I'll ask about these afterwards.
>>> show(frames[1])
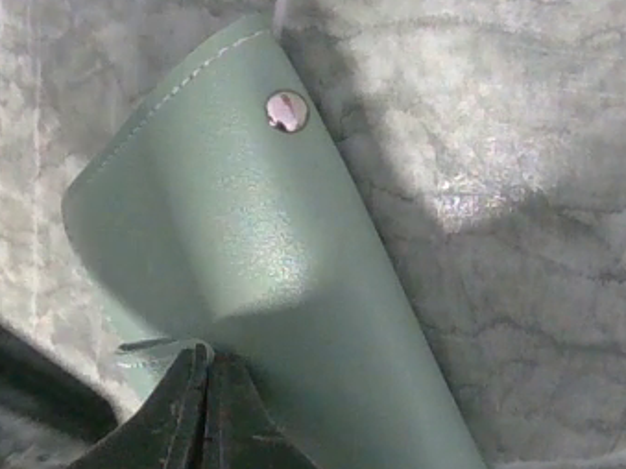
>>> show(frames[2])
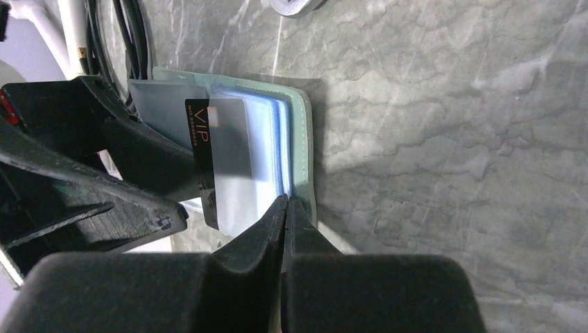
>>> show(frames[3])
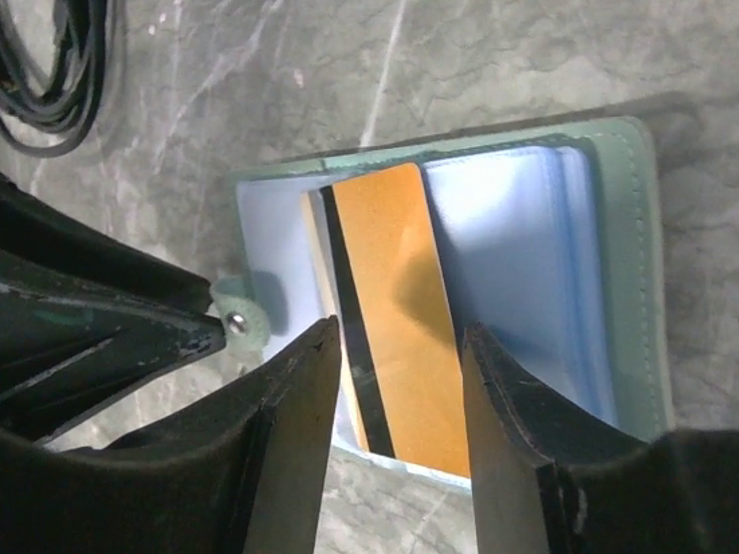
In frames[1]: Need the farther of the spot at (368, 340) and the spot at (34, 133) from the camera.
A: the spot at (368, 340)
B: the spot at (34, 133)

B: the spot at (34, 133)

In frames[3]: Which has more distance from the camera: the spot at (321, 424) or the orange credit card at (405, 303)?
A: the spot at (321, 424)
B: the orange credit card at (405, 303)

B: the orange credit card at (405, 303)

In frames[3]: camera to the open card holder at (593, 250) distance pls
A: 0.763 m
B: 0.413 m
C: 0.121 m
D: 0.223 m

C: 0.121 m

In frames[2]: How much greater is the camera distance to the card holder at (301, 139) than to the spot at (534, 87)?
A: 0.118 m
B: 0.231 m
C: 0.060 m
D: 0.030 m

C: 0.060 m

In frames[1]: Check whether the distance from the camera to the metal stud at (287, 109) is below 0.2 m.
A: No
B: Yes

B: Yes

